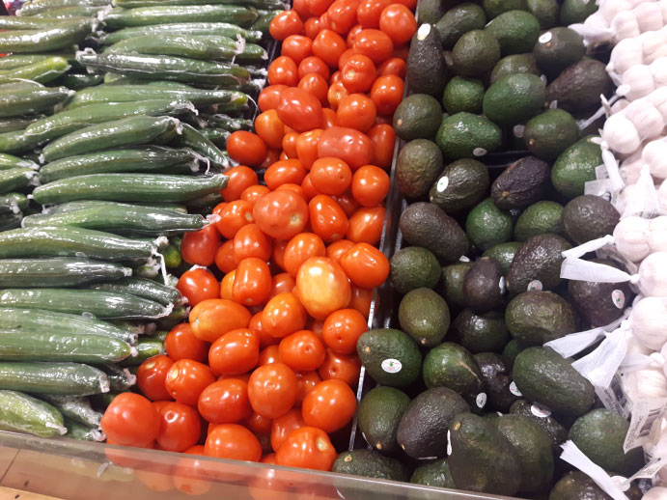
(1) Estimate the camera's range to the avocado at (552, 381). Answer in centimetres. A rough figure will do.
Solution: 61cm.
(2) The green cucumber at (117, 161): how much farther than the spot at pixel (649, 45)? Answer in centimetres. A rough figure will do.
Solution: 15cm.
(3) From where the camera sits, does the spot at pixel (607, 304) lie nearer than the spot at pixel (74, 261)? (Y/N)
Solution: Y.
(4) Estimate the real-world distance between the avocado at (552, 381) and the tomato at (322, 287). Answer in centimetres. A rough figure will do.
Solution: 30cm.
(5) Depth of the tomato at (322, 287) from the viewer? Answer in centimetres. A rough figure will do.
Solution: 75cm.
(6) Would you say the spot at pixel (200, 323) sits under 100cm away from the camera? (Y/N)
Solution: Y.
